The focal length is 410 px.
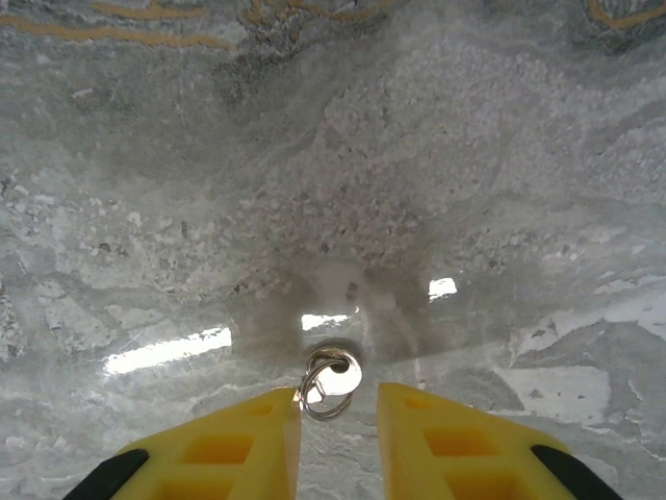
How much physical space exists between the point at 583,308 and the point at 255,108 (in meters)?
0.091

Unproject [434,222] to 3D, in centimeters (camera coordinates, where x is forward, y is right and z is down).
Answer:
(9.1, 2.2, -0.6)

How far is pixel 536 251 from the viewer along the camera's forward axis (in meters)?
0.094

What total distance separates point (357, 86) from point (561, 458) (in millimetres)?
72

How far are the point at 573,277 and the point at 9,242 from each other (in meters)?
0.130

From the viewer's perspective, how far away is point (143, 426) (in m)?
0.110

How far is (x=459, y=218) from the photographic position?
9.1 centimetres

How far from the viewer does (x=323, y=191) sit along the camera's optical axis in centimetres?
8.7

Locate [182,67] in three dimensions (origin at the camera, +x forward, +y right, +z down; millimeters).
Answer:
(77, -29, -35)

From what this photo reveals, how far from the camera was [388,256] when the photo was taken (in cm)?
9.3

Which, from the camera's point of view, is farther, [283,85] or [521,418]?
[521,418]

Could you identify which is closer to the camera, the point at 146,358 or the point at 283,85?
the point at 283,85

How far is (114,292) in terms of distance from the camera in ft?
0.309

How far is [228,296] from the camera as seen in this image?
9.6 cm

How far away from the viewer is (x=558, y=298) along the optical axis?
99 mm

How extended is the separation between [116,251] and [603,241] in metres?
0.112
